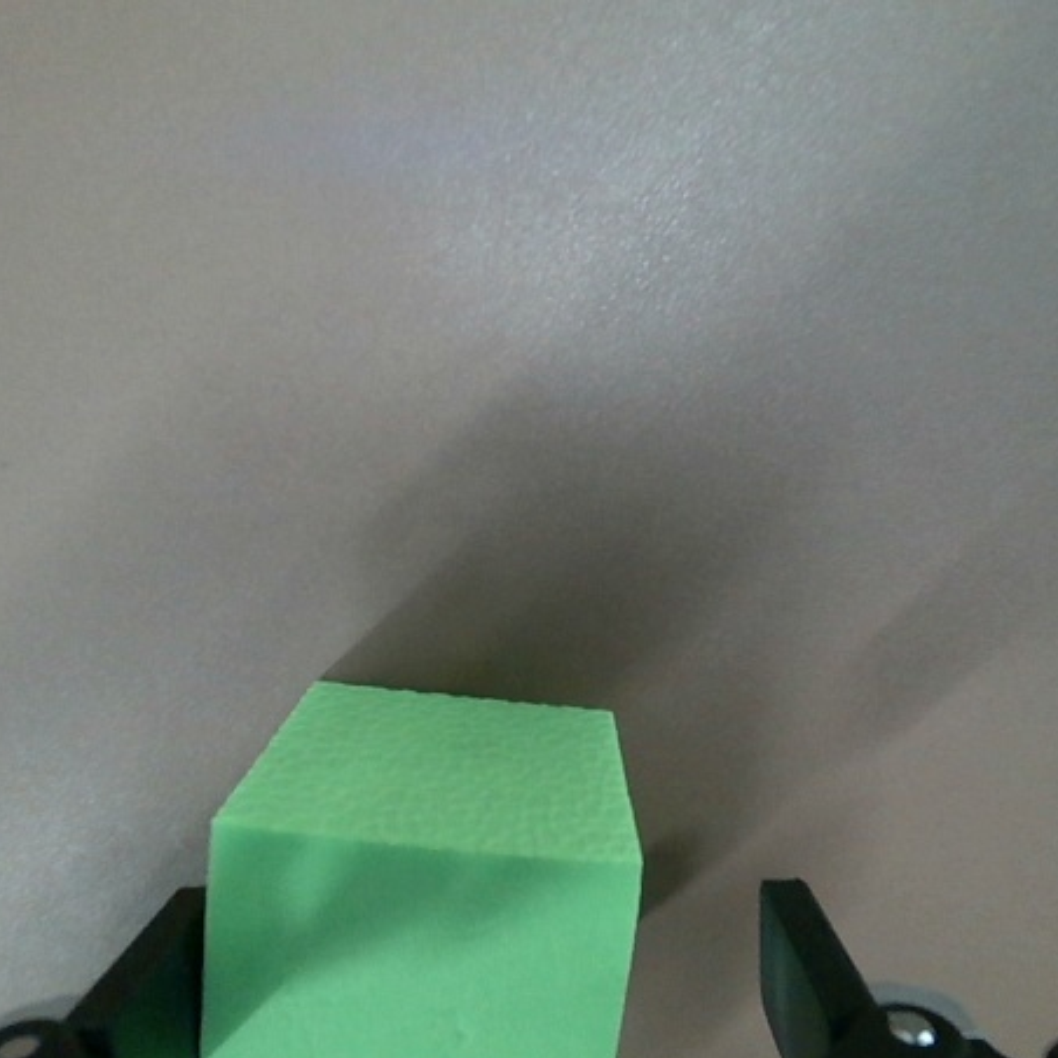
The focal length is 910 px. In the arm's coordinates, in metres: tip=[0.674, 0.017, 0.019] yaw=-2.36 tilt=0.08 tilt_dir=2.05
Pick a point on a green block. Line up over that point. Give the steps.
Green block: at (422, 888)
Going straight down, the gripper lands at: (496, 895)
Gap right in the picture ≈ -0.007 m
Gap up in the picture ≈ 0.021 m
Picture right, in the arm's axes = (cos(yaw), sin(yaw)) = (cos(-2.36), sin(-2.36)) = (-0.710, -0.704)
Picture up, in the arm's axes = (-sin(yaw), cos(yaw)) = (0.704, -0.710)
Move = gap right × picture right + gap up × picture up = -0.007 × (-0.710, -0.704) + 0.021 × (0.704, -0.710) = (0.020, -0.010) m
Target = tip + move = (0.674, 0.017) + (0.020, -0.010) = (0.694, 0.007) m
Length of the move = √(0.020² + (-0.010)²) = 0.022 m
Lined up already (within 0.02 m)? 0.022 ≥ 0.02, so no
